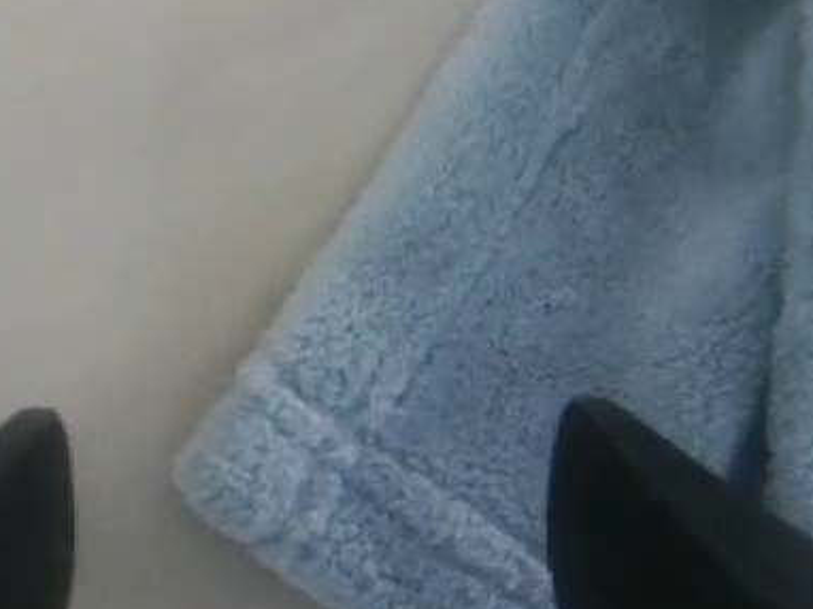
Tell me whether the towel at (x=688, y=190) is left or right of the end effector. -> right
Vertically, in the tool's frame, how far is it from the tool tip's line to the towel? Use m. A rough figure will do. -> up: 0.02 meters
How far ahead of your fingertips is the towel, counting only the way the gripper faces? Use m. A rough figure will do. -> 0.07 meters
